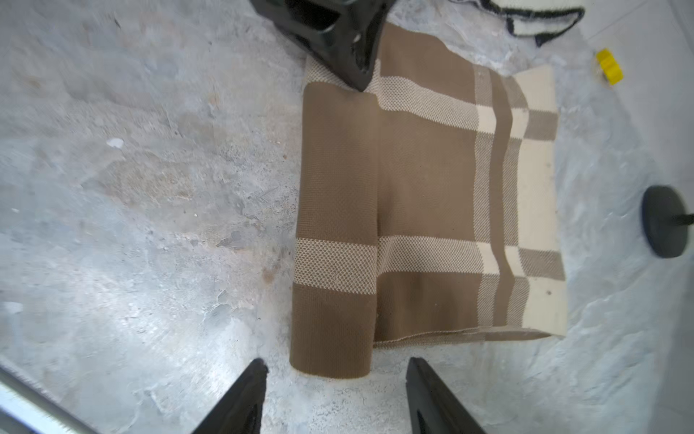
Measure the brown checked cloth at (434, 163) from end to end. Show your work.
Real size ≈ 29.8 cm
Edges: (428, 343), (439, 40)
Size in pixels = √((439 − 428)² + (343 − 40)²) = 303 px
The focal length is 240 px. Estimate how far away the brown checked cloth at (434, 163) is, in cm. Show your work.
Distance = focal length × real size / size in pixels = 240 × 29.8 / 303 = 23.6 cm
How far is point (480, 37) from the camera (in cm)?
30.8
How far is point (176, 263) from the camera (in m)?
0.177
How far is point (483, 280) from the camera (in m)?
0.265
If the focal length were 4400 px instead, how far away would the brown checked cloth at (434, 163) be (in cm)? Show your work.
Distance = focal length × real size / size in pixels = 4400 × 29.8 / 303 = 432.7 cm
